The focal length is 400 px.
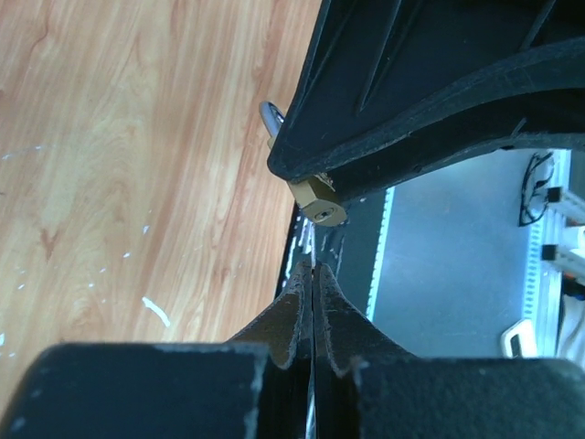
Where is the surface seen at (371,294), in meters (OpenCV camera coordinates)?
(0.096, 0.091, 0.472)

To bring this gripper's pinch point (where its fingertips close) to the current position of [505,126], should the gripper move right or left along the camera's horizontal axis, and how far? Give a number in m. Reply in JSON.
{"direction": "right", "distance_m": 0.074}

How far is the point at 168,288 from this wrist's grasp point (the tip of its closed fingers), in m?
0.24

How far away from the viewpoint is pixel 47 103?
0.32m

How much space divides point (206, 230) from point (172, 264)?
4.3cm

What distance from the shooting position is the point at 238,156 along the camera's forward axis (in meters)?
0.40

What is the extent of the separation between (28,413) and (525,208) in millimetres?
750

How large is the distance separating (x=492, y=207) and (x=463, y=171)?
0.09 meters

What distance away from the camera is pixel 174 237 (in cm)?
36.0

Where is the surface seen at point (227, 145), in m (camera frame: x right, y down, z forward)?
(-0.063, -0.072, 0.390)

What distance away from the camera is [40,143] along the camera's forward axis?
1.025 ft

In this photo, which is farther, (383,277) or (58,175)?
(383,277)

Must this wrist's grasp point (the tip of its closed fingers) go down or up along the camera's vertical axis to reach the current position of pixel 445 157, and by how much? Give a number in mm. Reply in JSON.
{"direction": "up", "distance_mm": 44}

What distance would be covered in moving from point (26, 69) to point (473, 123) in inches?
12.77

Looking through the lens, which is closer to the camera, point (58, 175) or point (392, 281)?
point (58, 175)

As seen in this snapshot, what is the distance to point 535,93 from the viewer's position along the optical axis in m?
0.14

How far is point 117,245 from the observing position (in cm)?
33.6

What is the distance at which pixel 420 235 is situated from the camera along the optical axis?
1.715 feet

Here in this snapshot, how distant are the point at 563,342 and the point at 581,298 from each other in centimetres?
14.0

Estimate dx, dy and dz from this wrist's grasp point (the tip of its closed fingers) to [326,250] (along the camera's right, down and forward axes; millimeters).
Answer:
(31, 15, 293)

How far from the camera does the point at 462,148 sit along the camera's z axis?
0.506 ft

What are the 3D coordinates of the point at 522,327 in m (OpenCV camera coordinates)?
(0.379, 0.179, 0.624)

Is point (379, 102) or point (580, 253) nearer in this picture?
point (379, 102)

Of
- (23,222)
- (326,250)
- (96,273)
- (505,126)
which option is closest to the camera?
(505,126)

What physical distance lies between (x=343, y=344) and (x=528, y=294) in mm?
714

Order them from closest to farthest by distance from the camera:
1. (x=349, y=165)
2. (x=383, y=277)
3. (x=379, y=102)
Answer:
(x=379, y=102) < (x=349, y=165) < (x=383, y=277)

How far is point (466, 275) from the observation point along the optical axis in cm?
57.1
